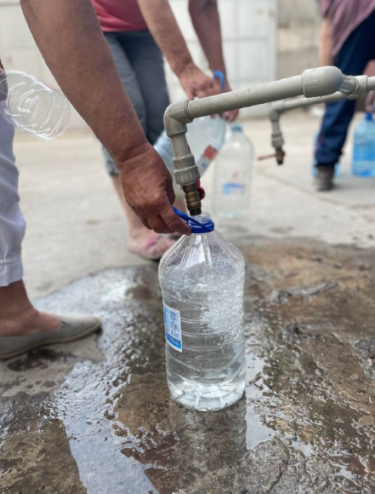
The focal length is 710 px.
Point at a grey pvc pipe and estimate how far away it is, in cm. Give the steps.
Position in the image: (246, 97)
Endpoints: (188, 111), (301, 84)
Size in the image = √((301 - 188)² + (111 - 84)²) = 116 px
Physical size ≈ 17.8 cm
Depth = focal length × physical size / size in the image = 710 × 17.8 / 116 = 108.9 cm
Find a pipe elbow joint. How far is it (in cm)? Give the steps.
Position in the image: (321, 81)
Endpoints: (302, 86), (343, 76)
Size in the image = √((343 - 302)² + (86 - 76)²) = 42 px
Physical size ≈ 6.2 cm
Depth = focal length × physical size / size in the image = 710 × 6.2 / 42 = 104.8 cm
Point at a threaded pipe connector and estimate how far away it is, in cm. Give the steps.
Position in the image: (192, 198)
Endpoints: (189, 184), (196, 215)
Size in the image = √((196 - 189)² + (215 - 184)²) = 32 px
Physical size ≈ 5.3 cm
Depth = focal length × physical size / size in the image = 710 × 5.3 / 32 = 117.6 cm
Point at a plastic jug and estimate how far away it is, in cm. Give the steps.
Position in the image: (203, 318)
Endpoints: (200, 215), (207, 409)
Size in the image = √((207 - 200)² + (409 - 215)²) = 194 px
Physical size ≈ 36.7 cm
Depth = focal length × physical size / size in the image = 710 × 36.7 / 194 = 134.3 cm
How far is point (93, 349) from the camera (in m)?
1.53
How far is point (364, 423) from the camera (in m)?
1.24
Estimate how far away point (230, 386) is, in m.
1.34
